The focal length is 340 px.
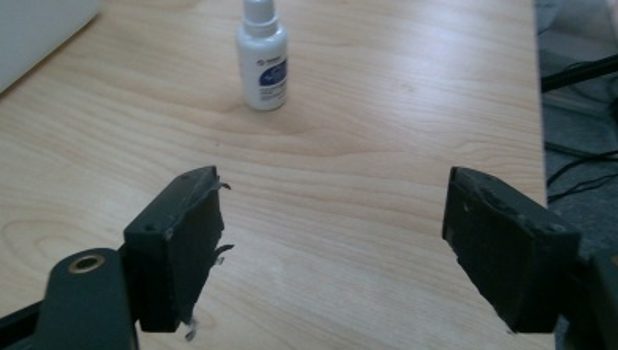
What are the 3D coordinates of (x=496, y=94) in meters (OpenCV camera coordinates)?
(0.138, -0.059, 0.250)

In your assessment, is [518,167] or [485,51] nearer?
[518,167]

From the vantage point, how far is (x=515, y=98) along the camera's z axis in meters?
0.248

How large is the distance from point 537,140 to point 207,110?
220 millimetres

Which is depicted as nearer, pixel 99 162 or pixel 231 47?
pixel 99 162

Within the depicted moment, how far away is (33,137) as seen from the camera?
208 millimetres

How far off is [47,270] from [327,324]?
13.5 centimetres

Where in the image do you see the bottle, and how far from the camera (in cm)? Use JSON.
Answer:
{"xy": [262, 52], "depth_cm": 19.1}

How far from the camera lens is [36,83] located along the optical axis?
234 mm

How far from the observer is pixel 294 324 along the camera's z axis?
0.155 metres

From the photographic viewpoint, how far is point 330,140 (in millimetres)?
217

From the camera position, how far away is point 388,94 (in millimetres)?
244

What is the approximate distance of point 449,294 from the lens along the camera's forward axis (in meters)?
0.166

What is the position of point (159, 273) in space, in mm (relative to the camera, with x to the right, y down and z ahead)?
(-30, 20, 67)

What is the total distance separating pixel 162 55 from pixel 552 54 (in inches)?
60.26

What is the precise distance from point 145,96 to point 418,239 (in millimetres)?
199

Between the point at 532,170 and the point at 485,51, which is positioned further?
the point at 485,51

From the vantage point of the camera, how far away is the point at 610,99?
3.854 feet
